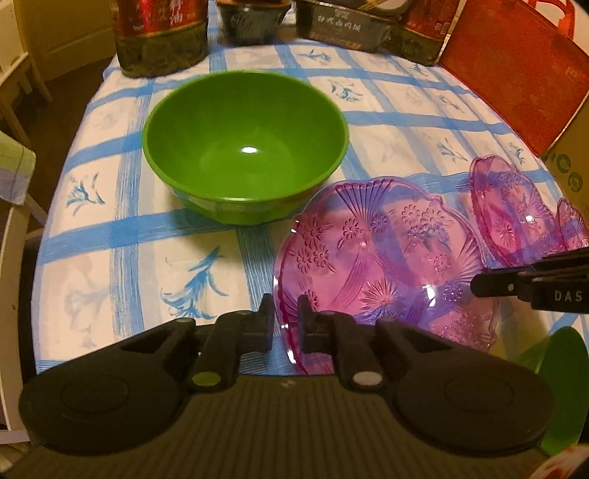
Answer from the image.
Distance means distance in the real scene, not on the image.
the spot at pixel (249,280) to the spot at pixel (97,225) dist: 153mm
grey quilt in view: no
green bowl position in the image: (244,147)
